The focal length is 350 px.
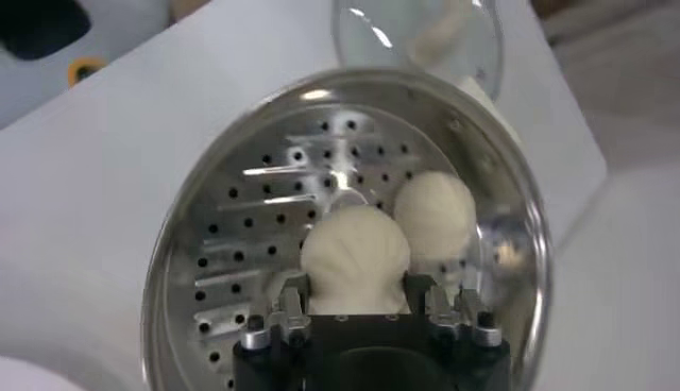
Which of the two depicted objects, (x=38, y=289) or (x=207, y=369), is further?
(x=38, y=289)

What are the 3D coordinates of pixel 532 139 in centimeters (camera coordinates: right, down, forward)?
(32.0, -10.5, 58.6)

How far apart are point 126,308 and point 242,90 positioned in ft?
0.86

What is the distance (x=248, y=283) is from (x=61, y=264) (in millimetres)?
214

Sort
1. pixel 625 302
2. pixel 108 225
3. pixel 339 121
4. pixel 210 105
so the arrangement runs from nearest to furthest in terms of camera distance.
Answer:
pixel 339 121, pixel 108 225, pixel 210 105, pixel 625 302

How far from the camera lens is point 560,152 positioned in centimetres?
61.2

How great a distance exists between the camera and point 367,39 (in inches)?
18.14

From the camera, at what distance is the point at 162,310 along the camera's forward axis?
0.23 m

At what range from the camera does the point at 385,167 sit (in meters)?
0.31

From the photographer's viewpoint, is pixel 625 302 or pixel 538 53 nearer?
pixel 625 302

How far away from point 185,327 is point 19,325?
0.21 metres

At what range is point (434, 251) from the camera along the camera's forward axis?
0.29 meters

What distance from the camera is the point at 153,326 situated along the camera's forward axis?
216mm

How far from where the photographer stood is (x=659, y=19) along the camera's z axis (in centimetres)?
105.4

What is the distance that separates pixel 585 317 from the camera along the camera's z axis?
502mm

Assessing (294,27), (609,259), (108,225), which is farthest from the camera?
(609,259)

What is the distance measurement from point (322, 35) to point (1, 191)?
369 millimetres

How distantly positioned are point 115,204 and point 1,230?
91mm

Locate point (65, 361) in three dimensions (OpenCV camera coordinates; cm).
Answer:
(-26.8, 15.4, 33.5)

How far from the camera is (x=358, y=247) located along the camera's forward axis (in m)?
0.23

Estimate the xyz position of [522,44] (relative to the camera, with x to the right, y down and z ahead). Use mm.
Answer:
(297, -261, 575)

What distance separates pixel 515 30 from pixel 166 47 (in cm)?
52.5

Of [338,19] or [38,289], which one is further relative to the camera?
[338,19]
